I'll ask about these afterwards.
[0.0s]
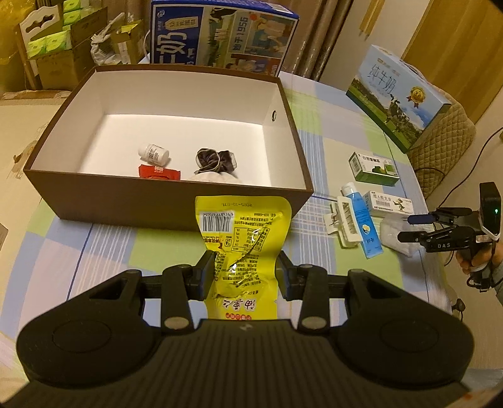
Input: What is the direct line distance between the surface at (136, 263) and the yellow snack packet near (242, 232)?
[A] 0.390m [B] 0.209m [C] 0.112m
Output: B
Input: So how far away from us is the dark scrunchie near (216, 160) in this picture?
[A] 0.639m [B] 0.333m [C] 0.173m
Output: B
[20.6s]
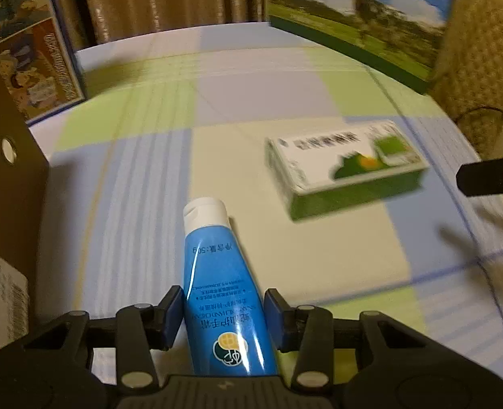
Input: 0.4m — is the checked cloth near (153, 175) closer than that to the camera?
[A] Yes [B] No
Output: A
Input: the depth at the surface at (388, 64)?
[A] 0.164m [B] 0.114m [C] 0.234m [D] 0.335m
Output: D
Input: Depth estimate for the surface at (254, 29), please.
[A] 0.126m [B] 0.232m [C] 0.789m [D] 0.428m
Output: D
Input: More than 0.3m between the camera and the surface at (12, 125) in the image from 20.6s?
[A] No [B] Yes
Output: A
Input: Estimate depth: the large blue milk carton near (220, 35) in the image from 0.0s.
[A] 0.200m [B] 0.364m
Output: B
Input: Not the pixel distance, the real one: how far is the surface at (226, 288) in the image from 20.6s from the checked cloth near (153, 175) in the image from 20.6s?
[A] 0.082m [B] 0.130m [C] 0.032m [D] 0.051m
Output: B
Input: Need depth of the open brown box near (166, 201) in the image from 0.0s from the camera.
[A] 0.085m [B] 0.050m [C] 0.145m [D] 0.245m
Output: D
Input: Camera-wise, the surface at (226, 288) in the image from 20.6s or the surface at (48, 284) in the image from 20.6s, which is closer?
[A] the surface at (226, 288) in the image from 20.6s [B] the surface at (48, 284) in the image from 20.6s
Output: A
